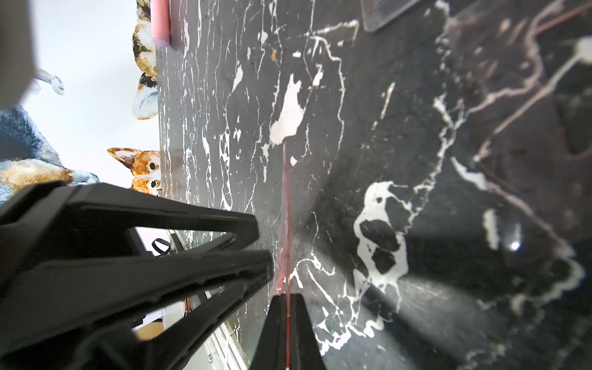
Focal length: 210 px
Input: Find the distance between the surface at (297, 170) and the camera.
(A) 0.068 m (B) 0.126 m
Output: B
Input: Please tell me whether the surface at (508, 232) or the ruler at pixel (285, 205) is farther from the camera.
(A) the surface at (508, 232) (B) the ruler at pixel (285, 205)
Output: B
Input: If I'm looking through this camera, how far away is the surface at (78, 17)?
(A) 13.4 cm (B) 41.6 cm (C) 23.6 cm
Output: B
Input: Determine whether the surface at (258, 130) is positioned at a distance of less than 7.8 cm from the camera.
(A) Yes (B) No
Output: B
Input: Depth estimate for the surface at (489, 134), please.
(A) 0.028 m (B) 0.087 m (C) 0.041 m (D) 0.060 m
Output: D
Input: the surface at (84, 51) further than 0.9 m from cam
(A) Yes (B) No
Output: B
